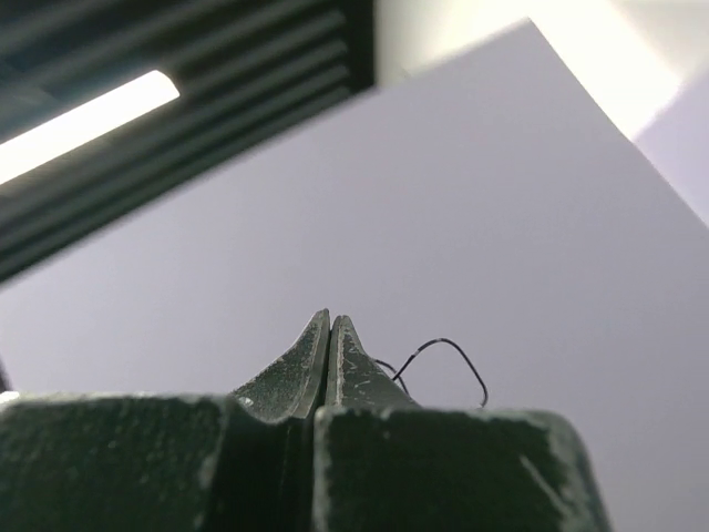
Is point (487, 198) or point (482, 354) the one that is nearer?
point (482, 354)

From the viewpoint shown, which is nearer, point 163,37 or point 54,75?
point 54,75

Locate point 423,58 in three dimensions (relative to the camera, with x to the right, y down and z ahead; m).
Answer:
(0.433, -1.288, 2.638)

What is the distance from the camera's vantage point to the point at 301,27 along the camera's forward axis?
120.30 inches

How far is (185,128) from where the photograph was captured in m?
3.141

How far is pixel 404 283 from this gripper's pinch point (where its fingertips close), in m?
0.646

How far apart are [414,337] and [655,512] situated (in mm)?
441

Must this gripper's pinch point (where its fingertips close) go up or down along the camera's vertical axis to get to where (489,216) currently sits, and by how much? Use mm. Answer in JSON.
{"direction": "up", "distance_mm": 115}

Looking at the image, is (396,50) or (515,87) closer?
(515,87)

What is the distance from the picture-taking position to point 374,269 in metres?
0.801

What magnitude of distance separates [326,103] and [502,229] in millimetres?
3175

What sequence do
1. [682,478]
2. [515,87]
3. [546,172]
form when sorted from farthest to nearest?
1. [515,87]
2. [546,172]
3. [682,478]

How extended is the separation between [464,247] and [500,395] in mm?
263

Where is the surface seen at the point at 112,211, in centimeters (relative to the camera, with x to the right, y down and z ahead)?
(-185.1, -44.4, 331.3)

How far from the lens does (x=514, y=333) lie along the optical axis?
2.429ft

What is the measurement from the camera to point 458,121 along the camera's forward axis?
2.879 ft

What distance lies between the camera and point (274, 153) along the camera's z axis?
2.942ft

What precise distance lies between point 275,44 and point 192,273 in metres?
2.720

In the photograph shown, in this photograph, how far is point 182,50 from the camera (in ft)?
8.754

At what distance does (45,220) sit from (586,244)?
3460mm

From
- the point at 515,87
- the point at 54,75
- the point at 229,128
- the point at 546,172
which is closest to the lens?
the point at 546,172

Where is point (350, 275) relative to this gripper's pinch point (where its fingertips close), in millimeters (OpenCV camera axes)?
(2, -6, 653)

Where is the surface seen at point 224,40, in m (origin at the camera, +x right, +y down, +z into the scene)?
(-0.821, -1.457, 2.745)

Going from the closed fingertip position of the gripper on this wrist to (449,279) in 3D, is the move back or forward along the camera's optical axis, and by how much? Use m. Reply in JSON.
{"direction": "forward", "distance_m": 0.631}

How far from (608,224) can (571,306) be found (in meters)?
0.173

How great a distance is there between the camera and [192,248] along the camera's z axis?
0.852m

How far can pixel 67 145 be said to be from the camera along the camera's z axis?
8.985 feet
